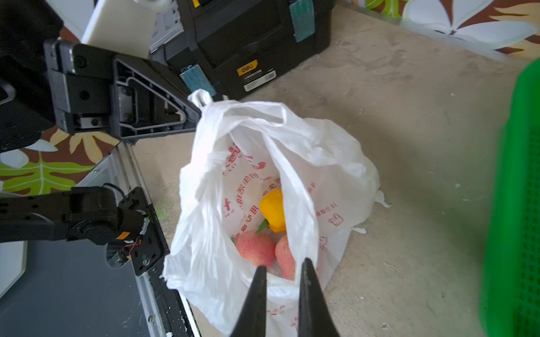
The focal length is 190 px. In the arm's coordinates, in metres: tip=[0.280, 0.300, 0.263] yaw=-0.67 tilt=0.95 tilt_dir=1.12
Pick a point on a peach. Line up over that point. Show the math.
Peach: pixel (256, 246)
Where the gripper would land: (270, 275)
Offset right in the picture ≈ -0.082 m
Offset up in the picture ≈ 0.029 m
Picture right, in the arm's axes = (cos(yaw), sin(yaw)) = (cos(-0.67), sin(-0.67)) = (0.784, -0.621)
Picture up, in the arm's axes = (-sin(yaw), cos(yaw)) = (0.621, 0.784)
Move = offset right × picture right + offset up × picture up = -0.082 × (0.784, -0.621) + 0.029 × (0.621, 0.784) = (-0.046, 0.074) m
Goal = tip + move = (0.280, 0.300) + (-0.046, 0.074) = (0.234, 0.374) m
Length of the move = √((-0.046)² + 0.074²) = 0.087 m
Lined up before moving (within 0.02 m)? 0.087 ≥ 0.02, so no
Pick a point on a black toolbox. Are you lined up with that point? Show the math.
Black toolbox: pixel (242, 41)
Where the gripper would land: (270, 275)
Offset right in the picture ≈ -0.096 m
Offset up in the picture ≈ 0.391 m
Picture right, in the arm's axes = (cos(yaw), sin(yaw)) = (cos(-0.67), sin(-0.67)) = (0.784, -0.621)
Picture up, in the arm's axes = (-sin(yaw), cos(yaw)) = (0.621, 0.784)
Move = offset right × picture right + offset up × picture up = -0.096 × (0.784, -0.621) + 0.391 × (0.621, 0.784) = (0.168, 0.366) m
Goal = tip + move = (0.280, 0.300) + (0.168, 0.366) = (0.448, 0.666) m
Length of the move = √(0.168² + 0.366²) = 0.403 m
Lined up (within 0.02 m)? 0.403 ≥ 0.02, so no
